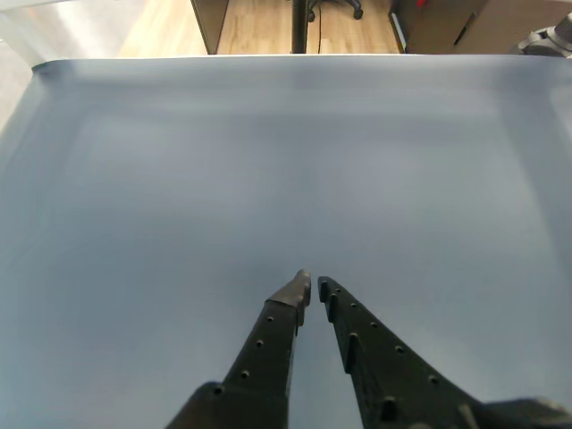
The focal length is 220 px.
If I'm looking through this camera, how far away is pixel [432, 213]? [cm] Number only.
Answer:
17.4
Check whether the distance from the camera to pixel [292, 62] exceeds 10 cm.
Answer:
Yes.
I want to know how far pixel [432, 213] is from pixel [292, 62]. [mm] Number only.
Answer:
203
